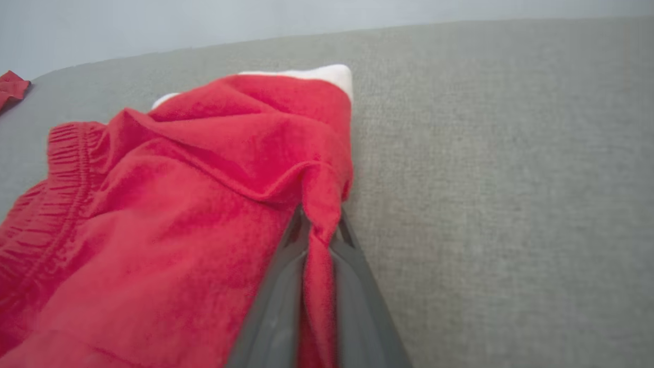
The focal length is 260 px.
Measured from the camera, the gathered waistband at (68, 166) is 13.8 centimetres away.
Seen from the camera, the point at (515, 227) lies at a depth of 10.2 centimetres.
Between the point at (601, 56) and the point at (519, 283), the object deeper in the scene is the point at (601, 56).
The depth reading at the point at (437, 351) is 8.4 centimetres.
